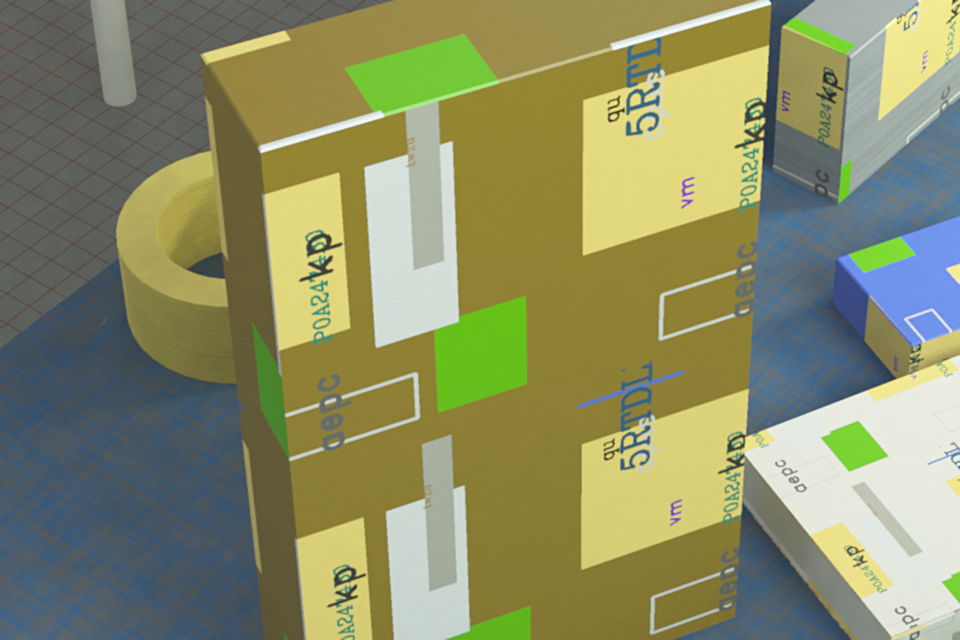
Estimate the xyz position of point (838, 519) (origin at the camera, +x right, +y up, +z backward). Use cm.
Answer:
(15.1, -8.4, -120.7)

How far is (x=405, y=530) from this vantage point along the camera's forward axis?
1.084 metres

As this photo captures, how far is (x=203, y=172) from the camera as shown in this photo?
1354 mm

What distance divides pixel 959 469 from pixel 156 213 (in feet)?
1.271

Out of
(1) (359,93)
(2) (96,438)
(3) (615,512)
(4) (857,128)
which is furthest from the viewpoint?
(4) (857,128)

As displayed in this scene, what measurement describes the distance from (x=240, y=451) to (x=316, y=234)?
13.07 inches

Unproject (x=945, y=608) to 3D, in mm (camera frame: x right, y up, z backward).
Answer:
(189, -117, -1169)

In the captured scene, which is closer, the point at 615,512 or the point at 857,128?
the point at 615,512

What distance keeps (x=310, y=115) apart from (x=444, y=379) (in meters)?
0.135

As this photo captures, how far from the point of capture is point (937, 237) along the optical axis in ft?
4.390

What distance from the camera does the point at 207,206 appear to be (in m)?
1.363

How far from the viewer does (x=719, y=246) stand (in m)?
1.057

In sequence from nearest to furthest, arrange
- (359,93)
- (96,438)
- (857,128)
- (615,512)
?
(359,93)
(615,512)
(96,438)
(857,128)

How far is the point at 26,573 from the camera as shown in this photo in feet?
4.049

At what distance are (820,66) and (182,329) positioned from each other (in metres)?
0.325

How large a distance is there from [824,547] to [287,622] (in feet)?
0.758

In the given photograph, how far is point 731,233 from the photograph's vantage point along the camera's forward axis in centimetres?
105.5

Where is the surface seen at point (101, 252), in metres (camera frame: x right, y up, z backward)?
(-0.303, 0.054, -2.301)

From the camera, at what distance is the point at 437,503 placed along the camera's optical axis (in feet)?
3.550

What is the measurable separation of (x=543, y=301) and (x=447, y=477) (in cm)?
8.4

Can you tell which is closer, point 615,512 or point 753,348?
point 615,512

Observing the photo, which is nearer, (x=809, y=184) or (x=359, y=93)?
(x=359, y=93)

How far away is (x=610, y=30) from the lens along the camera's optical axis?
0.980 m
